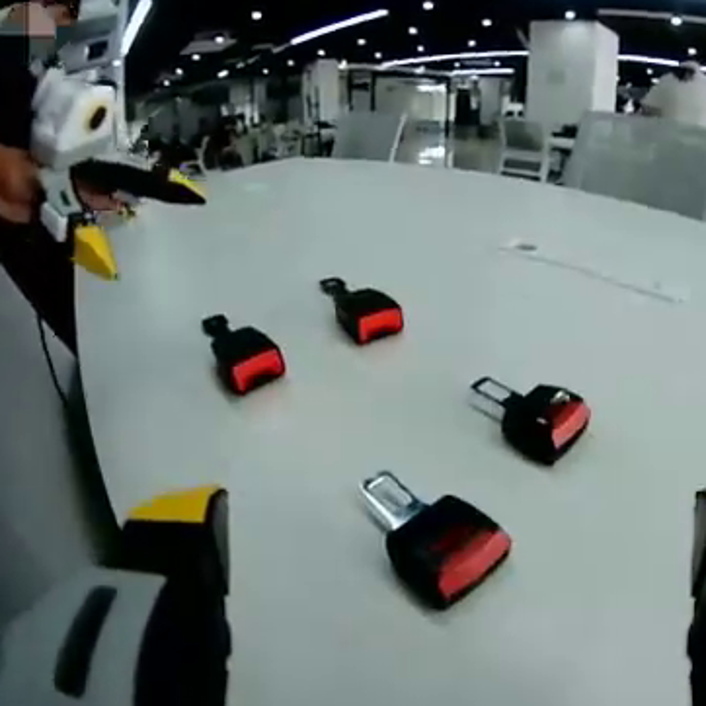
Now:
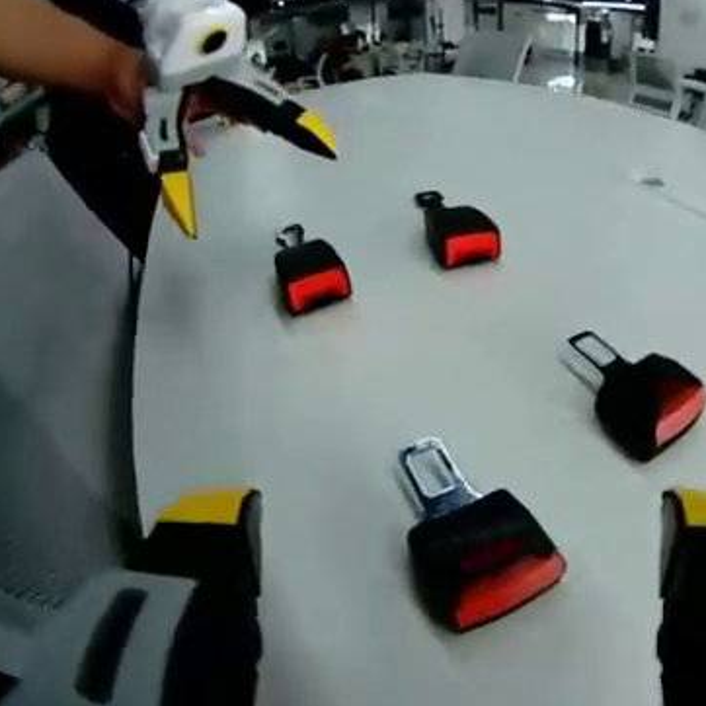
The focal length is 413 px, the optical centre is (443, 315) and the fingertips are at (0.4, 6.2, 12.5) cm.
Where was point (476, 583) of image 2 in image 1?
[448, 558]
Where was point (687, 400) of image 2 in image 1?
[573, 413]
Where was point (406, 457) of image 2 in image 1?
[366, 487]
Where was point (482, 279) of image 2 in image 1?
[391, 349]
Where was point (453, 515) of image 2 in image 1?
[417, 518]
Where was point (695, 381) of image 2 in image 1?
[576, 398]
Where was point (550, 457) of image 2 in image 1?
[475, 472]
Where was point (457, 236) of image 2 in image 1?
[366, 316]
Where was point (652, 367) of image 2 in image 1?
[540, 395]
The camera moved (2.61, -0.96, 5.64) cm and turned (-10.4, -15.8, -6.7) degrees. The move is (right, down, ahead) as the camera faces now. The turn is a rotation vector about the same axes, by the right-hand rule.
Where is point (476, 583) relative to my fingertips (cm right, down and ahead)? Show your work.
Match in image 1: (448, 558)
Lens distortion: large, but it has little effect on this depth
Corrected for the turn = (448, 558) rotated by (10.4, 15.8, 6.7) degrees = (537, 477)
Parallax in y = 477 - 583 = -106 px
Pixels from centre = 477 - 315 = 162 px
Depth = (focal length * move down - pixels from centre * move ahead) / parallax = (413 * (-0.96) - 162 * 5.64) / (-106) = (-396.48 - 913.68) / (-106) = -1310.16 / (-106) = 12.4 cm
Right of the camera ≈ 1.2 cm
Down from the camera ≈ 9.5 cm
Offset = (right, down, depth) - fingertips = (1.2, 9.5, 12.4) - (0.4, 6.2, 12.5) = (0.8, 3.3, -0.1) cm
Would the fingertips close on that exact spot? no
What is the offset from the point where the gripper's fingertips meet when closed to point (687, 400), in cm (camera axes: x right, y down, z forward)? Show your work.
Match in image 1: (573, 413)
Lens distortion: too large to triangulate
Depth by eye ≈ 17.1 cm
Right of the camera ≈ 11.7 cm
Down from the camera ≈ 4.1 cm
Offset = (right, down, depth) - fingertips = (11.7, 4.1, 17.1) - (0.4, 6.2, 12.5) = (11.3, -2.1, 4.6) cm
Would the fingertips close on that exact spot? no
